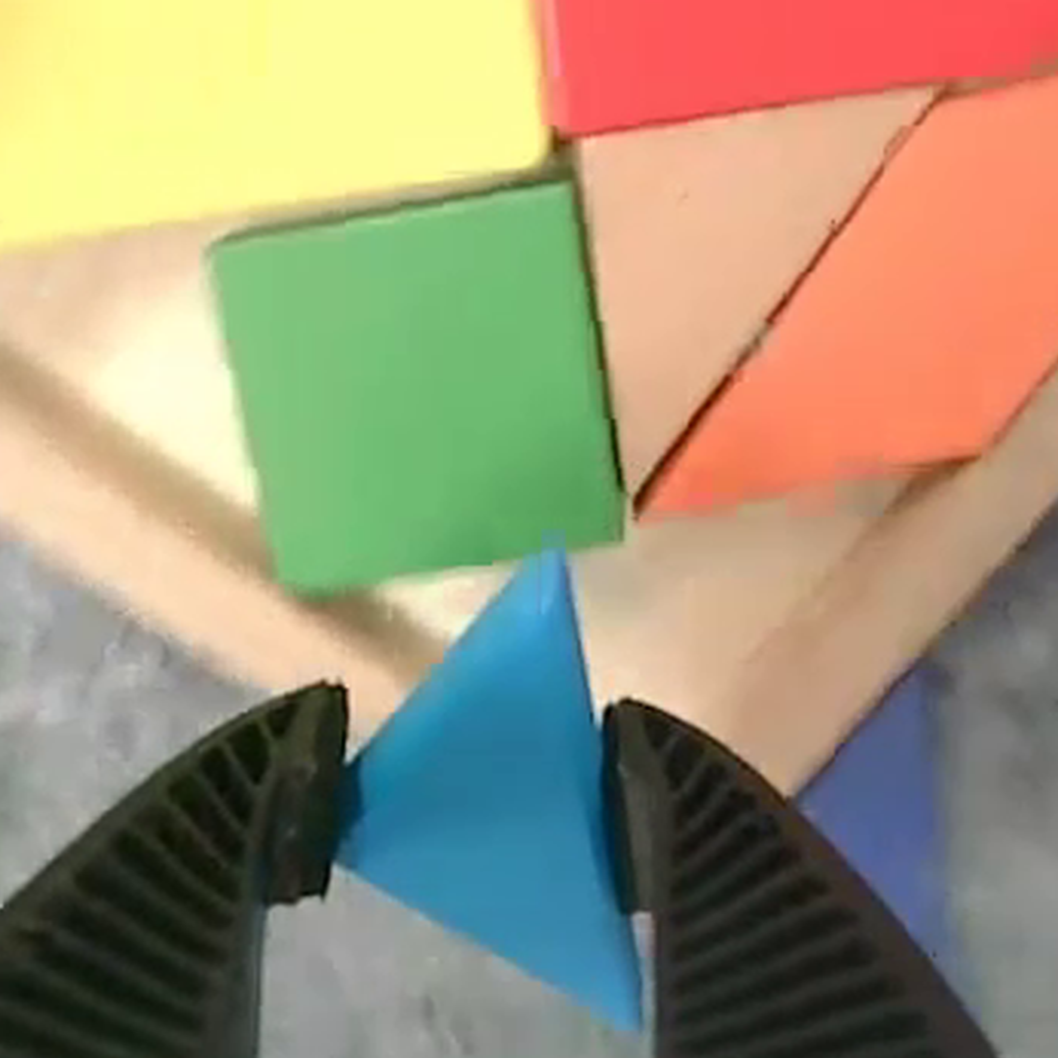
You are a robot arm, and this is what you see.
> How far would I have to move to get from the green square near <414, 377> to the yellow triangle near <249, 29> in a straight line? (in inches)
1.4
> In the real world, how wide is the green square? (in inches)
1.4
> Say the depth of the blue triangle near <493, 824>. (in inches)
4.5
